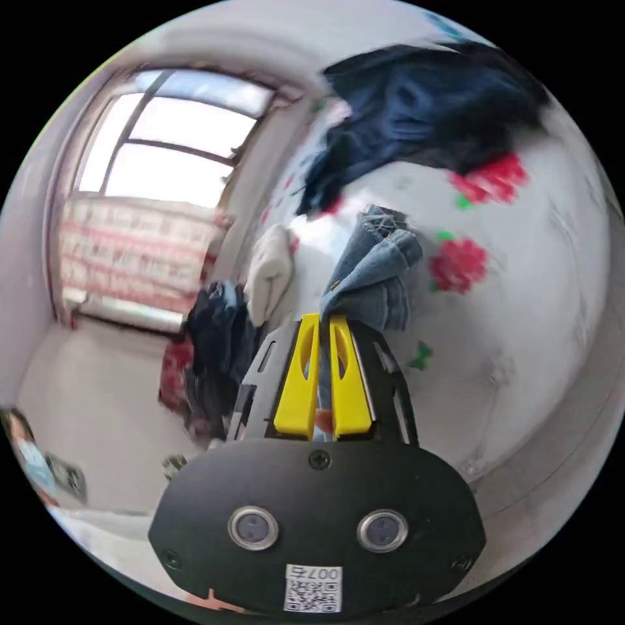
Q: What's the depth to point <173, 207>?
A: 110.4 centimetres
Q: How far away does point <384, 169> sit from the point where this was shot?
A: 31.3 centimetres
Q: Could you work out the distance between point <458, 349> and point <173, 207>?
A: 193.3 centimetres
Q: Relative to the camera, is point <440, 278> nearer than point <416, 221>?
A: yep
